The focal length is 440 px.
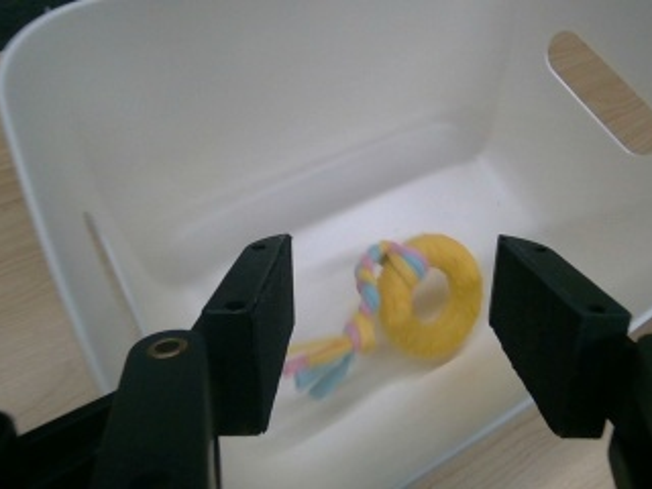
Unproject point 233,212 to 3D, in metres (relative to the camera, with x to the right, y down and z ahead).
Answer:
(-0.058, -0.020, 0.282)

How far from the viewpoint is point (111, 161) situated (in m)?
0.21

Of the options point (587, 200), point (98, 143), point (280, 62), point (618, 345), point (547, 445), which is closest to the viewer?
point (618, 345)

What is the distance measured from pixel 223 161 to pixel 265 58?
0.217 feet

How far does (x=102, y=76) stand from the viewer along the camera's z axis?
18.6 centimetres

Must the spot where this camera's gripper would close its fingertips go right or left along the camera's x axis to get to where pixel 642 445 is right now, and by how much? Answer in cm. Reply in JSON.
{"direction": "right", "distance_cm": 3.0}

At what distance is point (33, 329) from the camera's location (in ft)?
0.84

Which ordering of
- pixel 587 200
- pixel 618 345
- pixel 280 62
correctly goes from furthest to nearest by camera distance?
pixel 587 200, pixel 280 62, pixel 618 345

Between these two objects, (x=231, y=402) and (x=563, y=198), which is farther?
(x=563, y=198)

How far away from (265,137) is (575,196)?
20.0 centimetres

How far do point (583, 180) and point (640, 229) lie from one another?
4.5cm

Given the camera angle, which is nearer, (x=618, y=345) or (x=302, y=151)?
(x=618, y=345)

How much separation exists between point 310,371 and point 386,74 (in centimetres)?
18.5

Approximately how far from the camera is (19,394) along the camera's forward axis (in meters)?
0.24

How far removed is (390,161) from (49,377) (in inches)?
9.68

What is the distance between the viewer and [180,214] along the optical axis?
0.26 metres

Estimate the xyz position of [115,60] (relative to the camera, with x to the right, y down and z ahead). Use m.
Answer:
(-0.086, -0.075, 0.184)

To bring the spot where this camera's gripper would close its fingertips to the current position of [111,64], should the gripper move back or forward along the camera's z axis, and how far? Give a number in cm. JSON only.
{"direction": "forward", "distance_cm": 7.2}

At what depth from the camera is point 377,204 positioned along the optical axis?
0.998ft

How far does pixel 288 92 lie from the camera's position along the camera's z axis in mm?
246

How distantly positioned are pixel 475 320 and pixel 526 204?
0.11 m

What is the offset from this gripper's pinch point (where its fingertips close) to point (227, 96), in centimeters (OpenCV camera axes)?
(-6.6, -8.3, 11.5)

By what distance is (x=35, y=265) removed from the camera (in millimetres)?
271

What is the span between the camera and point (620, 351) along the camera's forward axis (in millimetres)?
68

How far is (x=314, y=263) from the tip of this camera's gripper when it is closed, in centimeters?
17.1

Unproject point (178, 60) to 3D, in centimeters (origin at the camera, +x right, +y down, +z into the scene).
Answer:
(-6.5, -8.2, 19.9)

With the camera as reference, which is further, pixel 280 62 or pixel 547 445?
pixel 547 445
